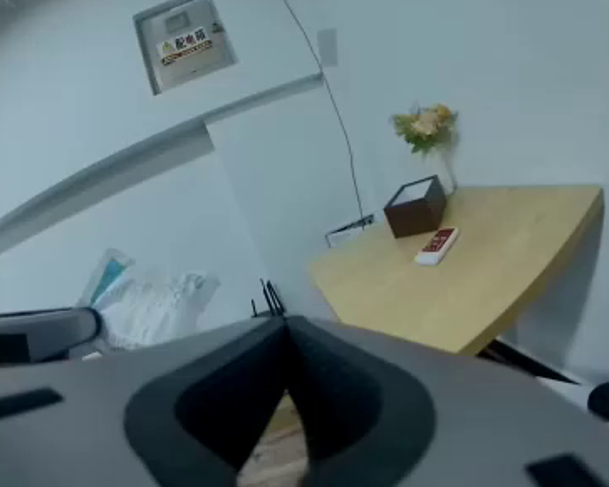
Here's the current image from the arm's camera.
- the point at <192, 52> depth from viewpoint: 100.1 cm
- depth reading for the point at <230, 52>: 104.1 cm
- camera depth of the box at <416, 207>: 62.2 cm
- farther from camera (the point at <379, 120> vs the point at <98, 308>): the point at <379, 120>
